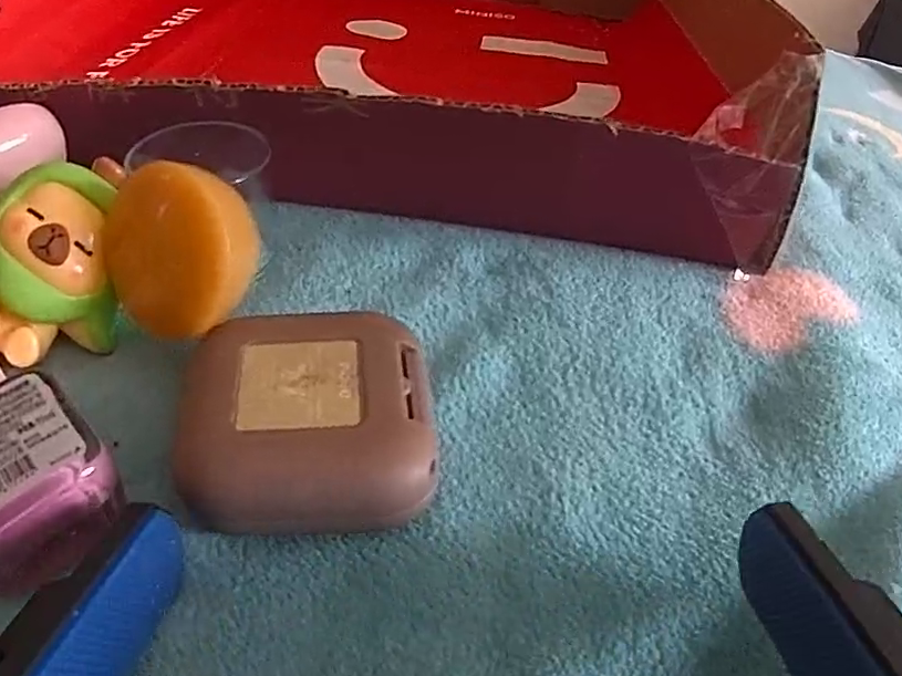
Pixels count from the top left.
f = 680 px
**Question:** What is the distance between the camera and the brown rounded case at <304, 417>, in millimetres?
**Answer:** about 116 mm

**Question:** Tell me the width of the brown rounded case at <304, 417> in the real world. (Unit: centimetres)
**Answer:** about 4.6 cm

